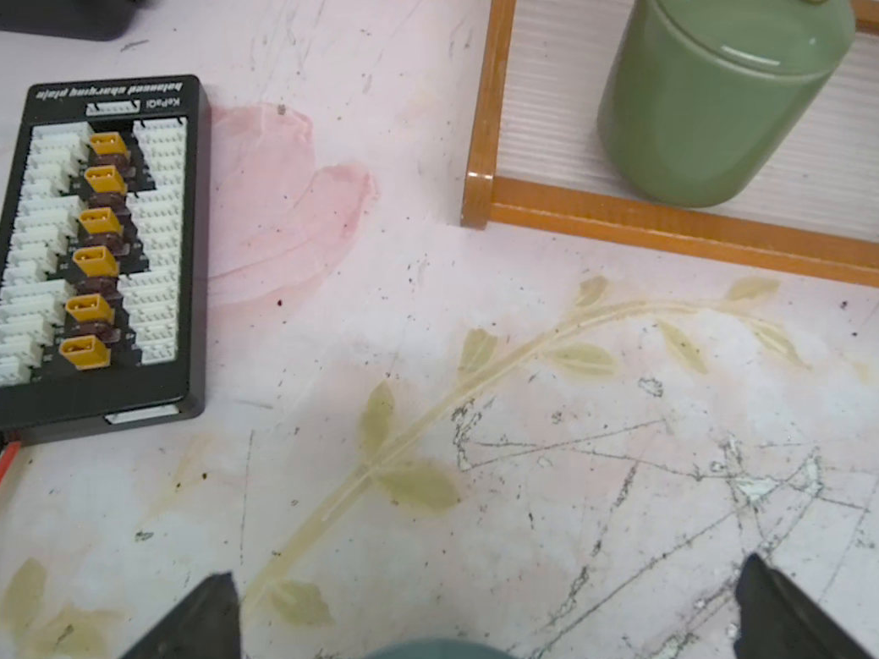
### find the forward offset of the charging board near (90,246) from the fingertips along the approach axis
approx. 129 millimetres

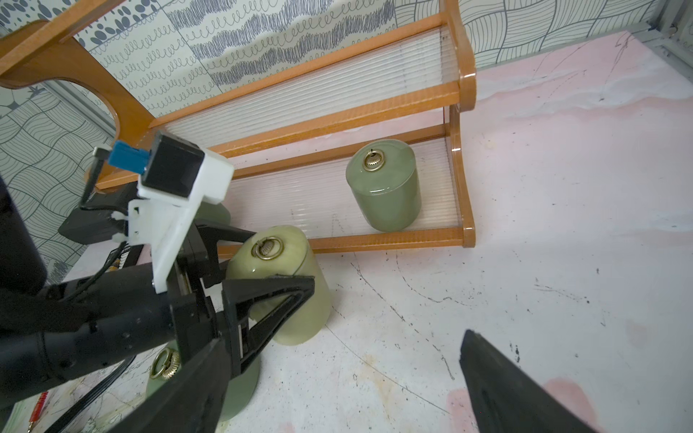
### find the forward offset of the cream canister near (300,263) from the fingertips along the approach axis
approx. 106 millimetres

